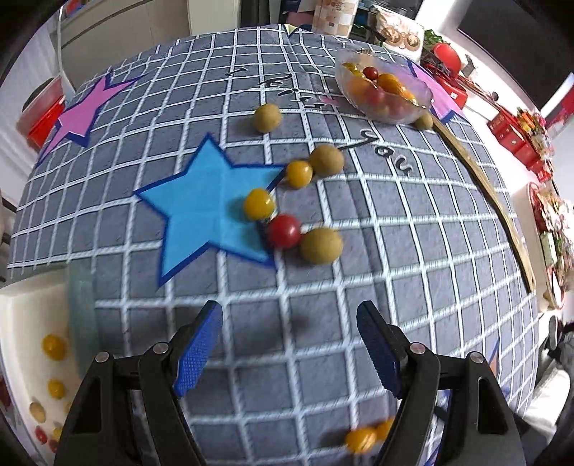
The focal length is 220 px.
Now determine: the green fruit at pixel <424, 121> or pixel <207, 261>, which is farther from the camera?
the green fruit at pixel <424, 121>
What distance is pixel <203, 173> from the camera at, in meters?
0.165 m
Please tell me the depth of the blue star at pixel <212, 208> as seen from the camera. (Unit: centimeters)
15.6 cm
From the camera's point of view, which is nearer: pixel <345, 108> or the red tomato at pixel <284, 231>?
the red tomato at pixel <284, 231>
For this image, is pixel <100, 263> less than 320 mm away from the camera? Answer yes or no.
yes
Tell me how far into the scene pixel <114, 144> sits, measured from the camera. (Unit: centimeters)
16.7 cm
